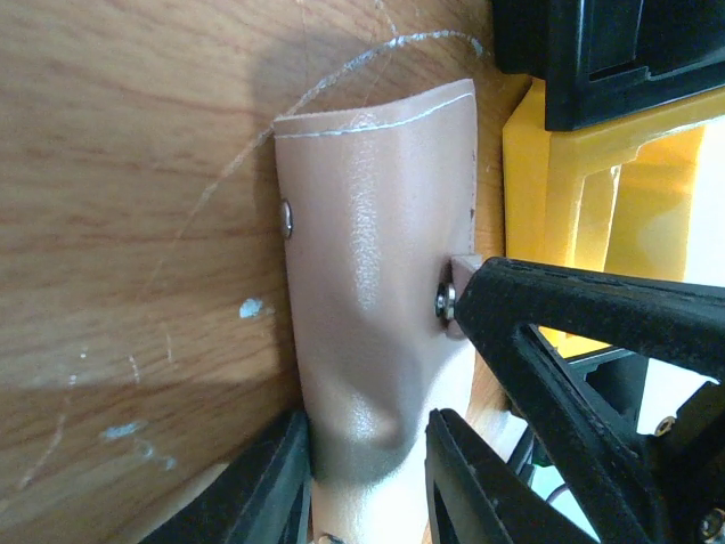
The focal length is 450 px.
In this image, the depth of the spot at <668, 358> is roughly 8.1 cm.
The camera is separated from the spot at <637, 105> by 13.5 cm.
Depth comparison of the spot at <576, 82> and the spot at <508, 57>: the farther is the spot at <508, 57>.
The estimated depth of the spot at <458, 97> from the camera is 10.6 cm.
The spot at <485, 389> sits 24.5 cm from the camera.
